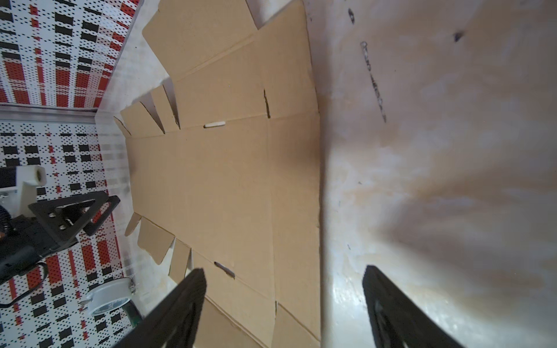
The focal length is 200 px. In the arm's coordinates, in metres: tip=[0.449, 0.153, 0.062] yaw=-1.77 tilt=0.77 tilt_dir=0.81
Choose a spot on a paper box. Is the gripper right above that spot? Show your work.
Paper box: pixel (225, 180)
Going straight down, the gripper lands at: (326, 244)
Error right in the picture ≈ -0.108 m
Error up in the picture ≈ 0.031 m
Picture right, in the arm's axes = (cos(yaw), sin(yaw)) = (cos(-1.77), sin(-1.77)) = (-0.198, -0.980)
Picture up, in the arm's axes = (-sin(yaw), cos(yaw)) = (0.980, -0.198)
Move = error right · picture right + error up · picture up = -0.108 · (-0.198, -0.980) + 0.031 · (0.980, -0.198) = (0.052, 0.100) m
Goal = tip + move = (0.449, 0.153) + (0.052, 0.100) = (0.501, 0.253) m
Length of the move = √(0.052² + 0.100²) = 0.113 m
Lined up (within 0.02 m)? 0.113 ≥ 0.02, so no
